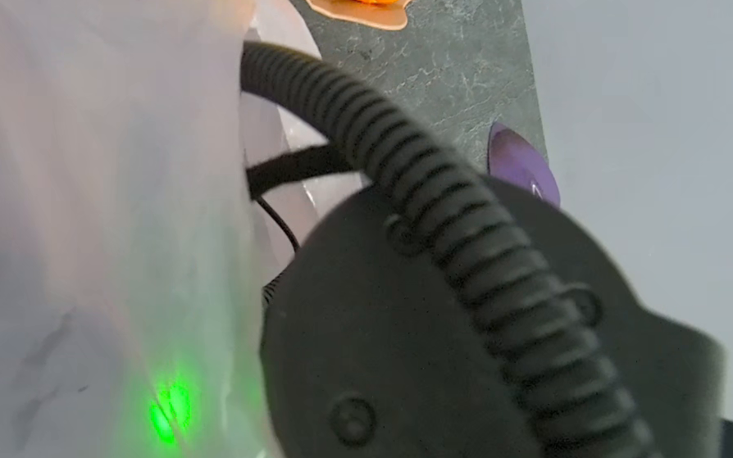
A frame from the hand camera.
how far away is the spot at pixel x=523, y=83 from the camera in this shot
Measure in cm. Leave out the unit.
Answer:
66.8
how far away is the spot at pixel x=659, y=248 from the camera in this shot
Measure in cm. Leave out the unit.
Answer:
69.3
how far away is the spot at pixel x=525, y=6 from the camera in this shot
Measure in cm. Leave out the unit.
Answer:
69.0
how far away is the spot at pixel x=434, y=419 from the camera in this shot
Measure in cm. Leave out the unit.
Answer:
7.0
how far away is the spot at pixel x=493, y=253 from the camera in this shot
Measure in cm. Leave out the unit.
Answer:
7.0
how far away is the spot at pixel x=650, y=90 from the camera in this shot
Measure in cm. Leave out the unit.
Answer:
66.0
